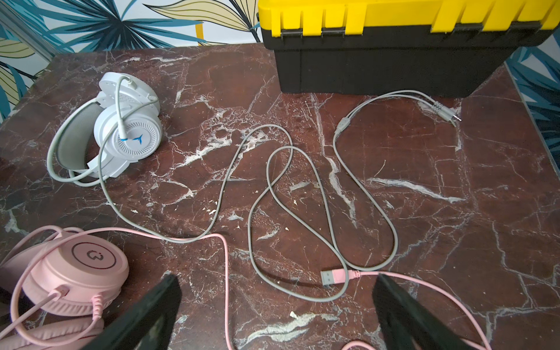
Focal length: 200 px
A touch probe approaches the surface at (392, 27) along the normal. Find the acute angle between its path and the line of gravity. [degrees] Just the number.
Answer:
83
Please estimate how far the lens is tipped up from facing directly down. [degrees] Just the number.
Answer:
25
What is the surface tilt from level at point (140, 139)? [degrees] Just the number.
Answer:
84
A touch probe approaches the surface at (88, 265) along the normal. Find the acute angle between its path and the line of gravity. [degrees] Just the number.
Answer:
80
